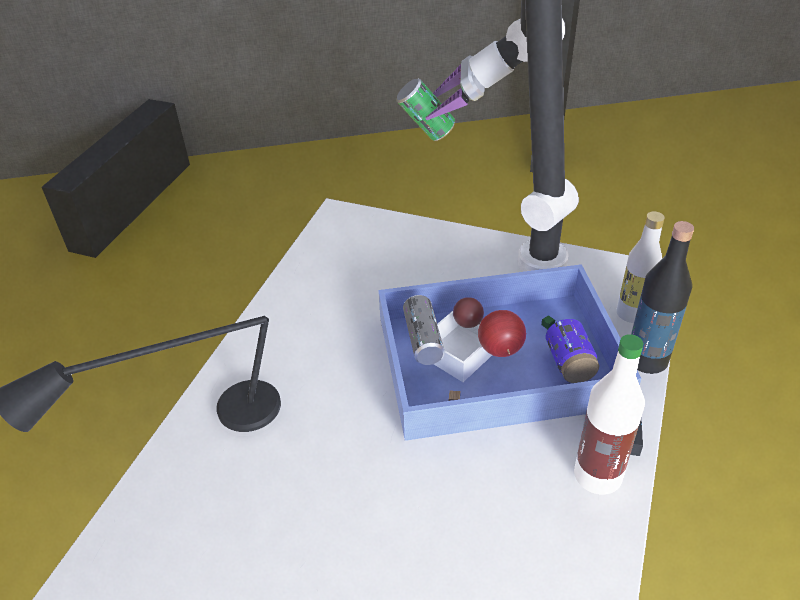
Between the spot at x=410, y=172 and the can @ x=423, y=330, the more distant from the lens is the spot at x=410, y=172.
The depth of the bottle @ x=664, y=302 is 1.25 m.
The depth of the spot at x=697, y=119 minus the depth of the spot at x=650, y=348 comes out to 2.52 m.
Seen from the camera, the spot at x=537, y=277 lies at a depth of 1.47 m.
